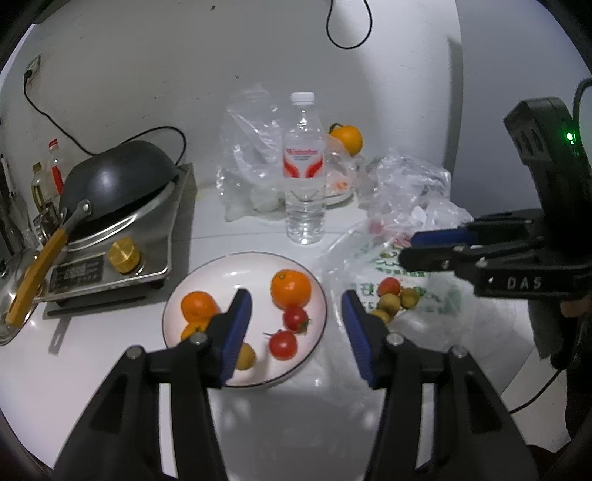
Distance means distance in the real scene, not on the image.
[INFO] the point at x=312, y=211 to the point at x=318, y=224 dist: 0.030 metres
[INFO] the point at x=387, y=189–the point at x=342, y=360 distance: 0.259 metres
[INFO] the point at x=318, y=224 depth estimate: 0.353 metres
[INFO] measured distance the point at x=299, y=112 to the point at x=264, y=188: 0.151 metres
